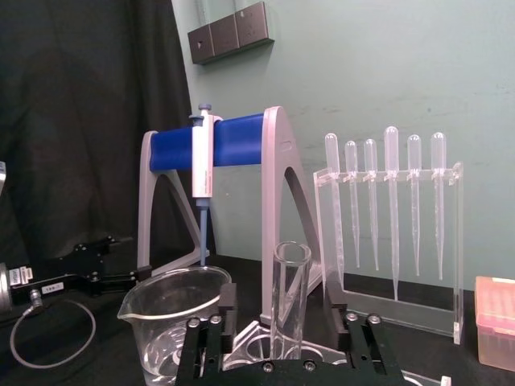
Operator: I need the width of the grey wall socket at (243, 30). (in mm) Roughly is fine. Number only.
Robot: 94
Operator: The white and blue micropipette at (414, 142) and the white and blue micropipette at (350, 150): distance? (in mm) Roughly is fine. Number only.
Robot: 69
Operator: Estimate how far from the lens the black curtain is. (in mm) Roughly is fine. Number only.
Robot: 791
